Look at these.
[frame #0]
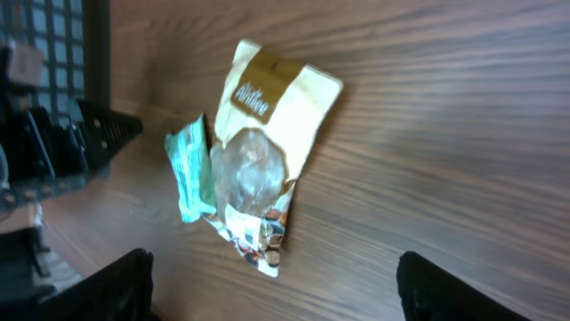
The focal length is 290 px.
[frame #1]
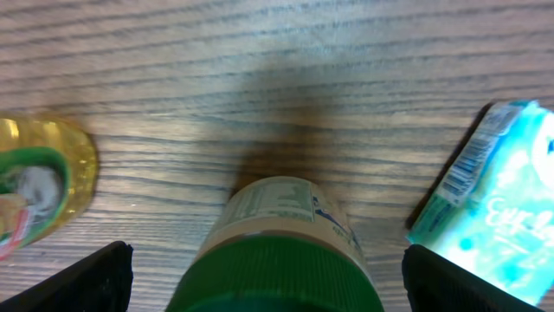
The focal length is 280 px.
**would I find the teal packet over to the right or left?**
right

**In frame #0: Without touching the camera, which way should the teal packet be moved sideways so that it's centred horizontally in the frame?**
right

